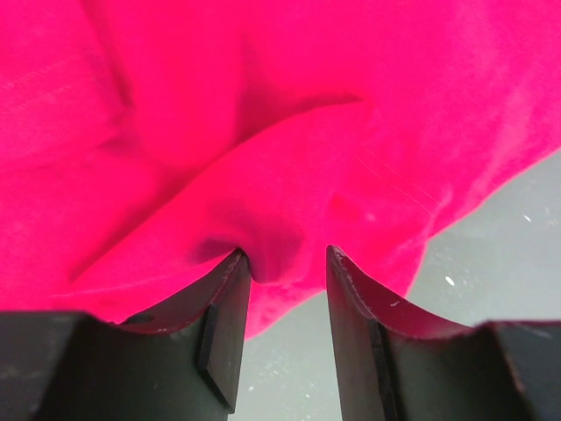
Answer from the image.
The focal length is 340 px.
What's the depth of the pink cloth seen at (288,175) in this frame? (Unit: inches) Round it. Format: JSON
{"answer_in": 6}
Checking: how far is the spot at pixel (217,355) from my camera right now? (Unit: inches) Round it. Format: JSON
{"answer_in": 3}
From the camera's point of view, which is nearer: the spot at pixel (522,188) or the spot at pixel (41,62)? Format: JSON
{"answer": "spot at pixel (41,62)"}
